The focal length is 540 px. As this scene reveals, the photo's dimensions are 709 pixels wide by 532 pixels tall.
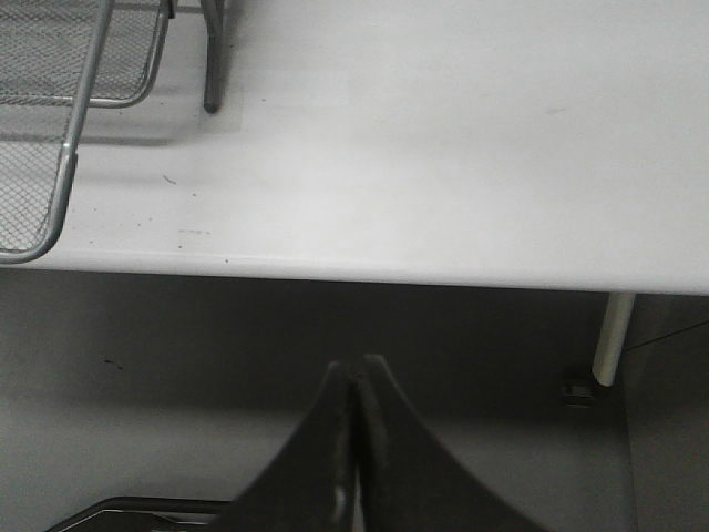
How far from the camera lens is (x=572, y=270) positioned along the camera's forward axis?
34.6 centimetres

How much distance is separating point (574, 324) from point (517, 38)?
0.74 meters

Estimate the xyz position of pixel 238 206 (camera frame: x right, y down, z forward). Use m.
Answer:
(-0.075, -0.031, 0.364)

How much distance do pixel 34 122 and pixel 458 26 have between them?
31.1 cm

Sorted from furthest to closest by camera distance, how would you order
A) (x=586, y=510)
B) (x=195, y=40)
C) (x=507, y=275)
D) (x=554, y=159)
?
(x=586, y=510) → (x=195, y=40) → (x=554, y=159) → (x=507, y=275)

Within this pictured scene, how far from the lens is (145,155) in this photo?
1.234ft

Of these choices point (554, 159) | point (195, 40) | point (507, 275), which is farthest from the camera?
point (195, 40)

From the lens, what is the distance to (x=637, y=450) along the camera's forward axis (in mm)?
856

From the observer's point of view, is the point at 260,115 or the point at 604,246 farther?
the point at 260,115

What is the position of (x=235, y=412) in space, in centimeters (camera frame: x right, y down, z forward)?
(-21.1, 29.1, 99.9)

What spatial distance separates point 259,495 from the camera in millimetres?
67

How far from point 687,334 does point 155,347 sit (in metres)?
0.87

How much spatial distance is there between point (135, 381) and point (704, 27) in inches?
38.99

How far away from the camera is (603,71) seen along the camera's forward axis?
0.39m

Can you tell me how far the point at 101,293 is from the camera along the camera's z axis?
3.523 ft

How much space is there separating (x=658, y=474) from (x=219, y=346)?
745 mm

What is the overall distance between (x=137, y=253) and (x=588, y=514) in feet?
2.92

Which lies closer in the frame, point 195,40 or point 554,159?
point 554,159

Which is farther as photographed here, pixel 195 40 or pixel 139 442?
pixel 139 442

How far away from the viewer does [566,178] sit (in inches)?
14.43

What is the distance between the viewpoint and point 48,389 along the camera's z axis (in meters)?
1.02

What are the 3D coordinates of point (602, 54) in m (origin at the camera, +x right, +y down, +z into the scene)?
(0.181, -0.143, 0.398)

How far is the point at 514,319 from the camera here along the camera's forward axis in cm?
102.8
